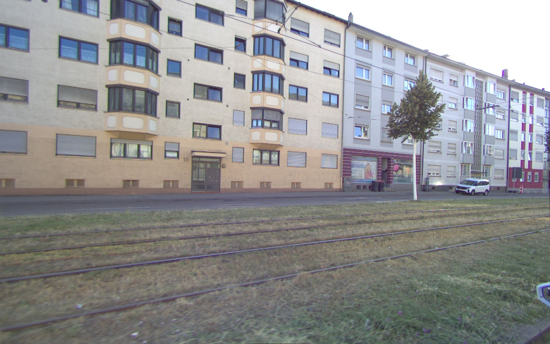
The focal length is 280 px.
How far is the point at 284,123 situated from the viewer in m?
24.0

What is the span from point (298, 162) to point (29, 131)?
18.2 m

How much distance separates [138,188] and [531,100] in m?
57.4

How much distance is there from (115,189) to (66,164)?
9.74 ft

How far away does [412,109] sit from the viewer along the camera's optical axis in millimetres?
16459

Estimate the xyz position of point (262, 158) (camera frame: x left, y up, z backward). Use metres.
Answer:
(1.33, 1.34, -25.91)

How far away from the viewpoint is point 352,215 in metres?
10.2

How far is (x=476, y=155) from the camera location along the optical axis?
38.7 metres

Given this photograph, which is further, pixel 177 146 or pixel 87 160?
pixel 177 146

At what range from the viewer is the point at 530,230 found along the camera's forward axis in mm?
8176

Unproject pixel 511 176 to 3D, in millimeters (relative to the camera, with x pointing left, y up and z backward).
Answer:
(-35874, -354, -43114)

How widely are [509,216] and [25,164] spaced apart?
78.3 feet

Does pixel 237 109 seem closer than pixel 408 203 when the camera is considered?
No

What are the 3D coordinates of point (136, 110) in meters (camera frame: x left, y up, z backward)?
(8.88, 3.86, -17.77)

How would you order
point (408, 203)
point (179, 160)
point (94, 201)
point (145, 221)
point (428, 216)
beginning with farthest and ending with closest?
point (179, 160) > point (408, 203) > point (94, 201) > point (428, 216) > point (145, 221)

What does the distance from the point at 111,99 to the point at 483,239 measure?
1962 cm

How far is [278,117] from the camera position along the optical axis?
914 inches

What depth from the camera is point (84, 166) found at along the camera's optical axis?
17184 mm

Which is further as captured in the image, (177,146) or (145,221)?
(177,146)

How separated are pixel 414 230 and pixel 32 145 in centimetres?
1967

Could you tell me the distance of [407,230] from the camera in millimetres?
7520

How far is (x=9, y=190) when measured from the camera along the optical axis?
50.7ft

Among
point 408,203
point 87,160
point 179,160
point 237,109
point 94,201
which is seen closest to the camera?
point 94,201
